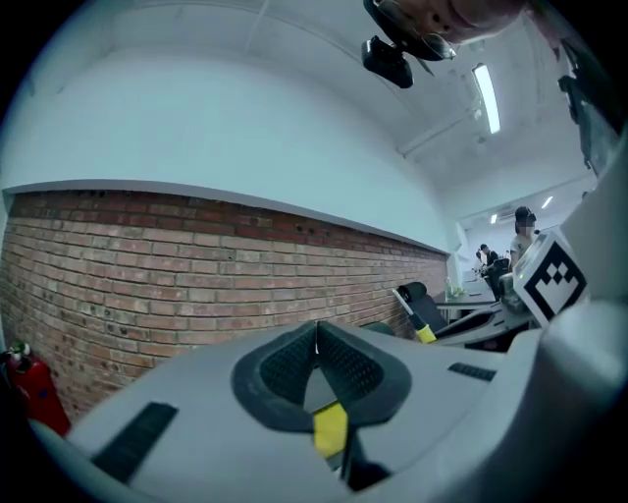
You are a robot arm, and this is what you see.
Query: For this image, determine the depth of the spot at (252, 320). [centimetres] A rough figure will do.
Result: approximately 58 centimetres
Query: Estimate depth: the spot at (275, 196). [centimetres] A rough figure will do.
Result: approximately 60 centimetres
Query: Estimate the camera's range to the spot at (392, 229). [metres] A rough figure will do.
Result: approximately 1.08 metres
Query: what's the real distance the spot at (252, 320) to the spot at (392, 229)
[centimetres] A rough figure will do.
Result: approximately 112 centimetres
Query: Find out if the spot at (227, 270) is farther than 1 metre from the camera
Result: nope
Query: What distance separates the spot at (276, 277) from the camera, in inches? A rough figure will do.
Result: approximately 27 inches
